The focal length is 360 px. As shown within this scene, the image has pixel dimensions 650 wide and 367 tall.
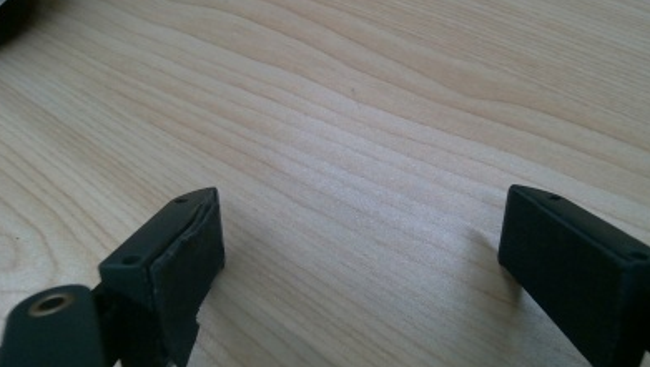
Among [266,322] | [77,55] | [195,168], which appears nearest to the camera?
[266,322]

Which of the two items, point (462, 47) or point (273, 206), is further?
point (462, 47)

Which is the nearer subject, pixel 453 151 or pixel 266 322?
pixel 266 322

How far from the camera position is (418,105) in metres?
0.128

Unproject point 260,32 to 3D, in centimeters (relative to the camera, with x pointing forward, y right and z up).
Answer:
(14.7, -2.6, 6.2)

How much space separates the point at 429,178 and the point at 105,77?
0.124 meters

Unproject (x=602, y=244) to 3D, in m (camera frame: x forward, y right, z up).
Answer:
(0.061, 0.048, -0.011)

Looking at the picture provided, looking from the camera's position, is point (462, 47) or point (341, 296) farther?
point (462, 47)

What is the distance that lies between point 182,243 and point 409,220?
0.065 metres

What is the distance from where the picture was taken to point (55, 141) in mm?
122

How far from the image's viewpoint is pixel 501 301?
0.313ft

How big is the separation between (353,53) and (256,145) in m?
0.055

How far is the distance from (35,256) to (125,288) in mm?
68

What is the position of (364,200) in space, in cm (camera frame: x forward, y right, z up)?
(11.0, 1.2, -0.5)

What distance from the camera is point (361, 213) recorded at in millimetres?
108

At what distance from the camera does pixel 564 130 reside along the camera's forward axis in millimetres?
122

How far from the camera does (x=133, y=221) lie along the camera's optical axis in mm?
108

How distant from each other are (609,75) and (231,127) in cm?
14.0

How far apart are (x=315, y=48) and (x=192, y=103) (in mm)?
52

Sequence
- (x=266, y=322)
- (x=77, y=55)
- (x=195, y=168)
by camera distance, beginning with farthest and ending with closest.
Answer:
(x=77, y=55)
(x=195, y=168)
(x=266, y=322)

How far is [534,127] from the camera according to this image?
0.401 ft

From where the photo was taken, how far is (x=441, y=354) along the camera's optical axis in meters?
0.089

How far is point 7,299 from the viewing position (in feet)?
0.319
